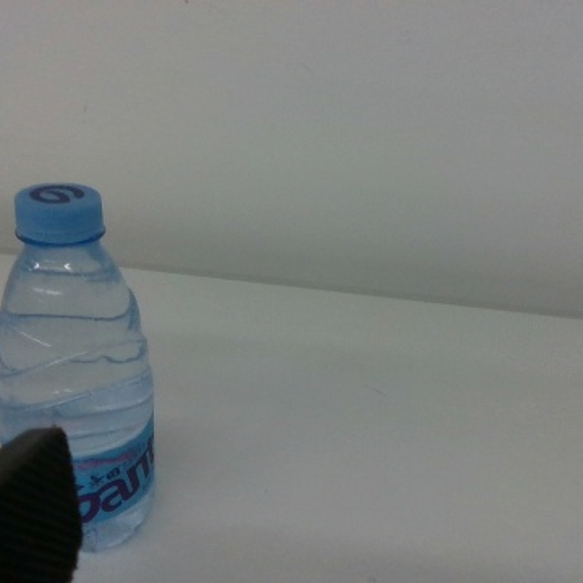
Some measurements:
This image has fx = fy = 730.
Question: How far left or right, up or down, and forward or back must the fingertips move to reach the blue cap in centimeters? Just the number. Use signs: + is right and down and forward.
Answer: -10.2, -0.5, 16.0

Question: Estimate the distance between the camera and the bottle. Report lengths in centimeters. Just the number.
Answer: 29.2

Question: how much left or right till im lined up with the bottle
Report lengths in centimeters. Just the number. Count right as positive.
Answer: -10.4

